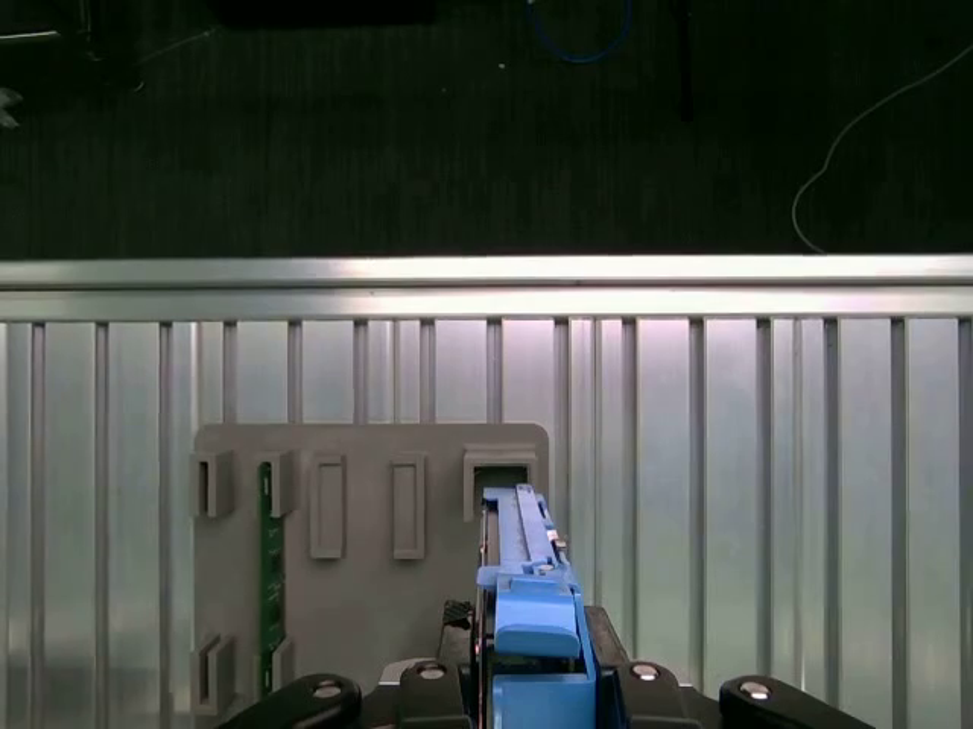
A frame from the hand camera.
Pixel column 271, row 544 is 2 cm above the work surface.
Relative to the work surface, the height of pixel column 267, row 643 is 3 cm.
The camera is 35 cm above the work surface.
